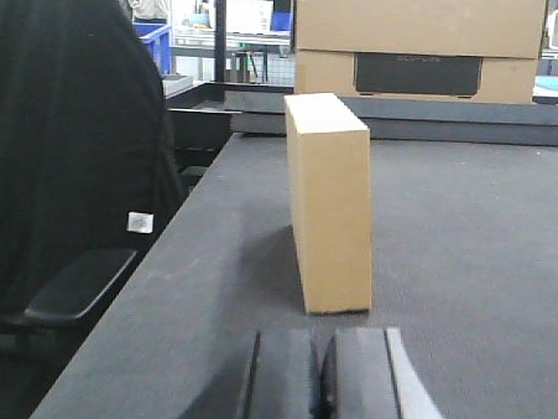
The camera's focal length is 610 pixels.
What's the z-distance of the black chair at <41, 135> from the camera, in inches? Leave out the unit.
36.6

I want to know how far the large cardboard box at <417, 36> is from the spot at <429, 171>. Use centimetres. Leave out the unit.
28.6

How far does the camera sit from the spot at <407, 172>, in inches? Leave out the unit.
36.1

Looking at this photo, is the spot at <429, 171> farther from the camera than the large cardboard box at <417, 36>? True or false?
False

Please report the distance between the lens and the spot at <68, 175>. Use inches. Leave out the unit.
36.6

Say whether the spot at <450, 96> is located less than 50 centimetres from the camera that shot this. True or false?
False

